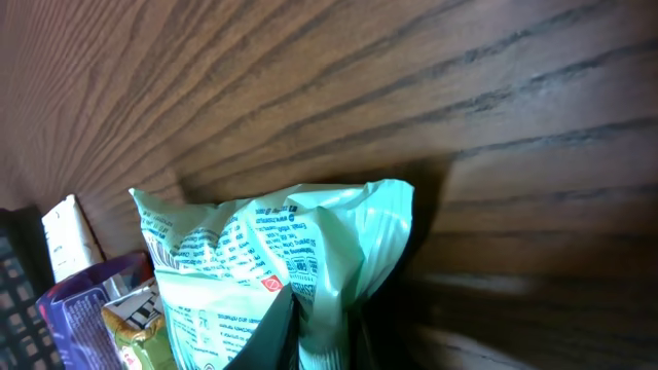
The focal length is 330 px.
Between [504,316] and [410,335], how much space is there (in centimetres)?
2.9

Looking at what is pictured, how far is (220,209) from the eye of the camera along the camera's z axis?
0.127 m

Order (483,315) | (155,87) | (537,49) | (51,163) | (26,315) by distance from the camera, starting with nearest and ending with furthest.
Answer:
(537,49)
(483,315)
(155,87)
(51,163)
(26,315)

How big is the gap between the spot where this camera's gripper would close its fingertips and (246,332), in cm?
3.3

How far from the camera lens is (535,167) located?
0.204 ft

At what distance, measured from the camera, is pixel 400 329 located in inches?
3.84

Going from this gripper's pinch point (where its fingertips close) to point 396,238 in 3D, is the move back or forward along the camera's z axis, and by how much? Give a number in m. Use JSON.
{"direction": "back", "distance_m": 0.020}

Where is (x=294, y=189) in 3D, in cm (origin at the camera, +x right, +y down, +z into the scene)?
(-0.9, 0.2, 9.1)

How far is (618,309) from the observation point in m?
0.061

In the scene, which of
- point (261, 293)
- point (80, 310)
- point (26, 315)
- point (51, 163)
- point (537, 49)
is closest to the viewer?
point (537, 49)

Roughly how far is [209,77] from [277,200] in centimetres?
5.8

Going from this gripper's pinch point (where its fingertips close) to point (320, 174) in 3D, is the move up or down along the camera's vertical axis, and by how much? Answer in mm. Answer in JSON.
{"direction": "up", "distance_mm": 38}

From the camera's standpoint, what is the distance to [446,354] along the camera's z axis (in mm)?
90

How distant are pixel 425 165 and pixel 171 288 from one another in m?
0.104

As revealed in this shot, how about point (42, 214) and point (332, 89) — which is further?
point (42, 214)

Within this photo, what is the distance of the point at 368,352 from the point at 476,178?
0.134ft

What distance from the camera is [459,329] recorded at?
3.33 inches

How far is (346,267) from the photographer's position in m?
0.075

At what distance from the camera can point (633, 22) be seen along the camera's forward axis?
0.048m

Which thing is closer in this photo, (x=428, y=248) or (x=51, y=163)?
(x=428, y=248)

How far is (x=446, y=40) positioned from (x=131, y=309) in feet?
0.628

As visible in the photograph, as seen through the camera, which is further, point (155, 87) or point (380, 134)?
point (155, 87)

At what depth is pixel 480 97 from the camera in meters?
0.064

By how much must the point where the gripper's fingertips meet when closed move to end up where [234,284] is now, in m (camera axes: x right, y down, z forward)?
(-0.029, -0.003, 0.011)

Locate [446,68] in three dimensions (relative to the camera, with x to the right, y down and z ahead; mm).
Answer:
(24, -23, 66)

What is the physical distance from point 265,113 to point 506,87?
0.223 ft

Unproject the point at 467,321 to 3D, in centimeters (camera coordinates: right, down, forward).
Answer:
(3.5, 3.4, 8.2)
